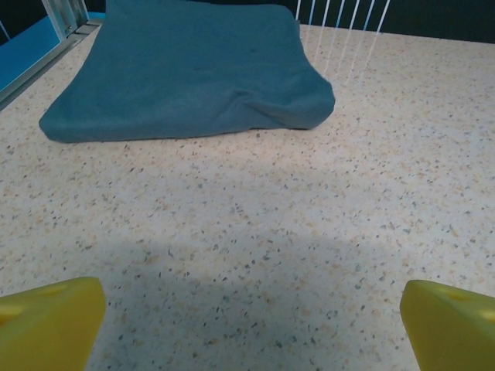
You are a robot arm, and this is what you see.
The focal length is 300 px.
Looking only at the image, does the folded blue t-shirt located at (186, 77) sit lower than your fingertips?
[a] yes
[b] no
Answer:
b
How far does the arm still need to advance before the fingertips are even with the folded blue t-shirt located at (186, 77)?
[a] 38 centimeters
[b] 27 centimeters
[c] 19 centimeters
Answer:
c
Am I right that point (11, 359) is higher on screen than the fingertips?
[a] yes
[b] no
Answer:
b
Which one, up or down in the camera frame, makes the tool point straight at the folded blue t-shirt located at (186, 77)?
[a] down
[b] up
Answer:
b
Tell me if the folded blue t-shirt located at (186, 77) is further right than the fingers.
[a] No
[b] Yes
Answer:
a
